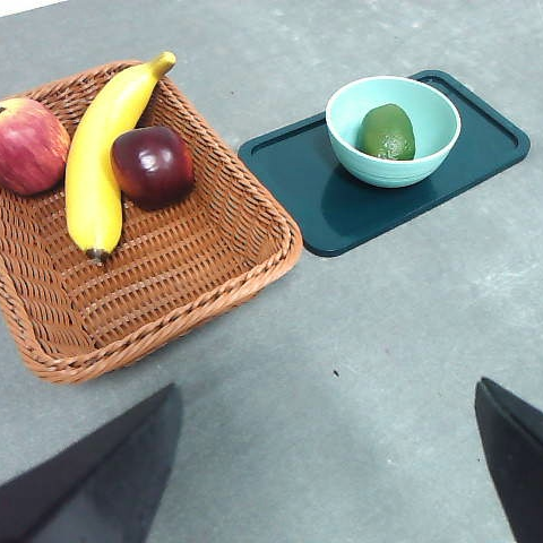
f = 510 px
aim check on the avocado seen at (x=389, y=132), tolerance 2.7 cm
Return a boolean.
False
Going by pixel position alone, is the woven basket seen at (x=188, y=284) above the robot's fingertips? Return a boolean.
True.
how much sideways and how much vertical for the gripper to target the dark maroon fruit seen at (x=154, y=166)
14.0 cm to the left, then 0.6 cm up.
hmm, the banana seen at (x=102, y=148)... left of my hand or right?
Left.
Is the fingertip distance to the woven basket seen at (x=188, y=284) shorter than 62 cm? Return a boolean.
True
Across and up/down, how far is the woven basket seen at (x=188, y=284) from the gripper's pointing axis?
11.4 cm to the left, then 8.1 cm down.
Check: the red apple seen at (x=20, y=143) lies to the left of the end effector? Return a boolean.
True
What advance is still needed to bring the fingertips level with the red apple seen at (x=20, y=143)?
About 30.9 cm.
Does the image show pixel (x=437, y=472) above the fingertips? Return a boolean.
False.
